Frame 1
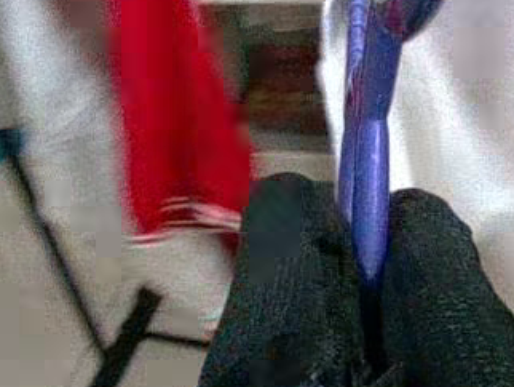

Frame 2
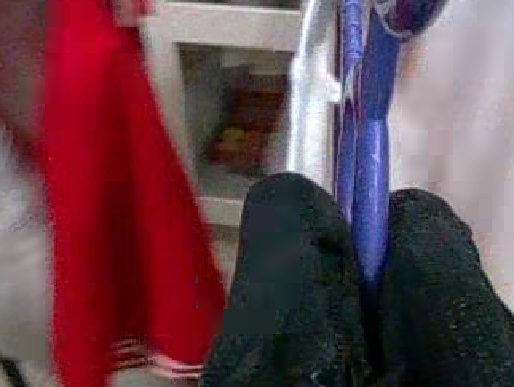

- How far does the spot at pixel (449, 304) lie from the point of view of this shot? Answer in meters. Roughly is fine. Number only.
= 0.07
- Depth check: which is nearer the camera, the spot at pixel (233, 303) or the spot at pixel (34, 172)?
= spot at pixel (233, 303)
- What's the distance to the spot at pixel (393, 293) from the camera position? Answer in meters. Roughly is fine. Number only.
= 0.07
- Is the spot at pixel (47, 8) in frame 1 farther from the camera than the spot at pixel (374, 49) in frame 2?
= Yes
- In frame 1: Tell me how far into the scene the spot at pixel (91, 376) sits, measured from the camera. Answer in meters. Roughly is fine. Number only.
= 0.98
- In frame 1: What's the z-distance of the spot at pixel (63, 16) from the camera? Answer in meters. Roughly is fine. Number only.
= 0.41
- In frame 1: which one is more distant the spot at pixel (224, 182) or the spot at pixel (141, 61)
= spot at pixel (224, 182)
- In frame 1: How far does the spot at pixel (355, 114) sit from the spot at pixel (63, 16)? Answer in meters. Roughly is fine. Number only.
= 0.36
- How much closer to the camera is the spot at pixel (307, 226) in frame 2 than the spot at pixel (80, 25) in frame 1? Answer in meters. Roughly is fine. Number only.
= 0.34
